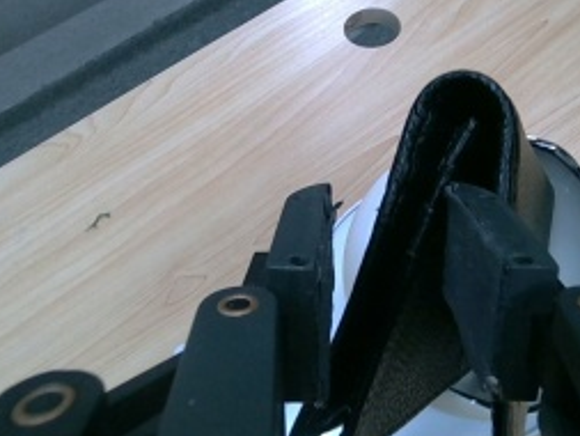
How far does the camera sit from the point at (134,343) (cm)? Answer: 32.5 cm
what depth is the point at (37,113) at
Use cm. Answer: 125.9 cm
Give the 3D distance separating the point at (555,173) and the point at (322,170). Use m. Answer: 0.168 m
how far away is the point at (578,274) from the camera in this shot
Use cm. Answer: 24.2 cm
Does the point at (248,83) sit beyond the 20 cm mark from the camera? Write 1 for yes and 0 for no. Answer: 1
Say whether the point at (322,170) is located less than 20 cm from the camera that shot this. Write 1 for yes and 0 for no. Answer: 0
